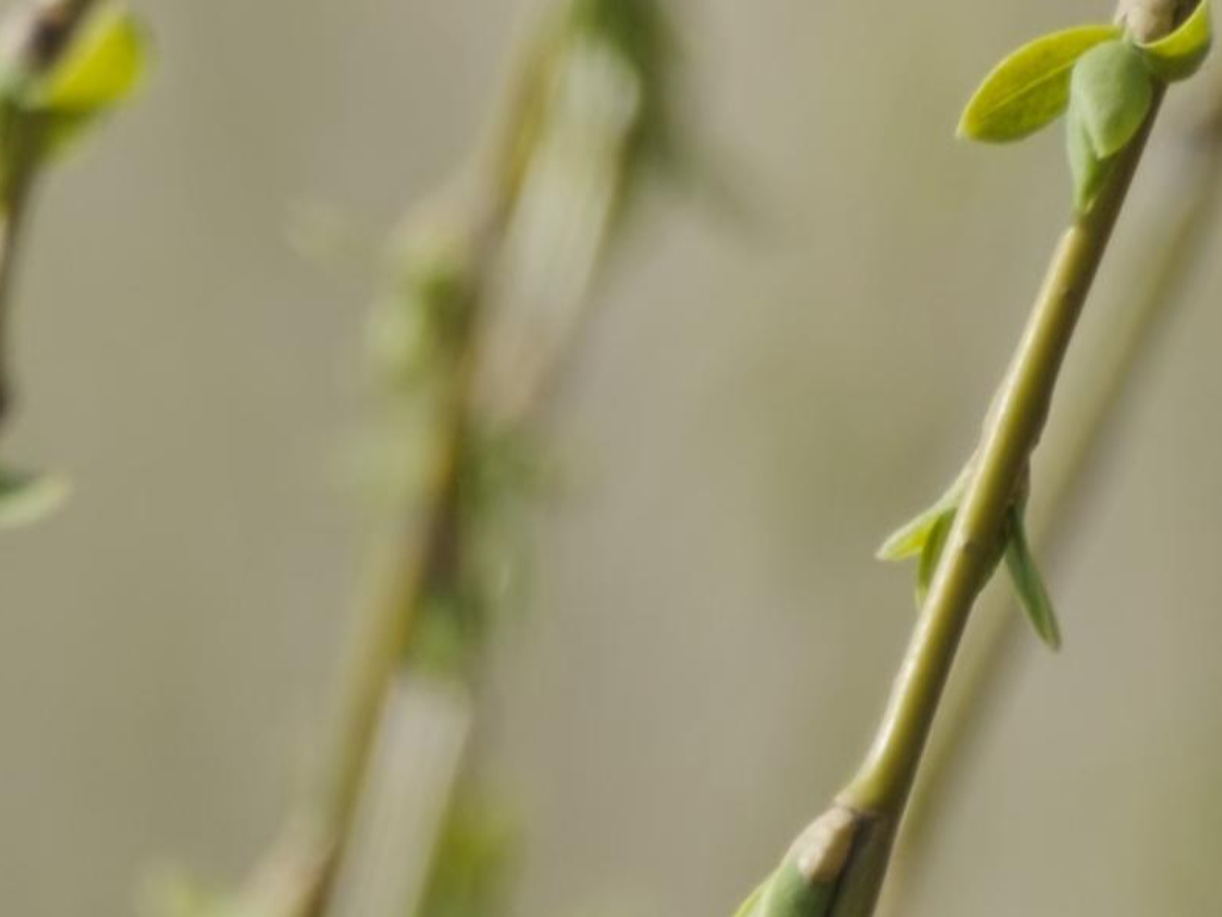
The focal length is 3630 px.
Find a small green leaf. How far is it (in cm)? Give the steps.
Location: (1028, 86)
Opposite edges: (960, 137), (1112, 25)
Span in the image = √((1112 - 960)² + (137 - 25)²) = 189 px
Actual span ≈ 1.0 cm
Distance from the camera = focal length · actual span / span in the image = 3630 · 1.0 / 189 = 19.2 cm
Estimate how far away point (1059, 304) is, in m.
0.171
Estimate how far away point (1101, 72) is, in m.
0.182
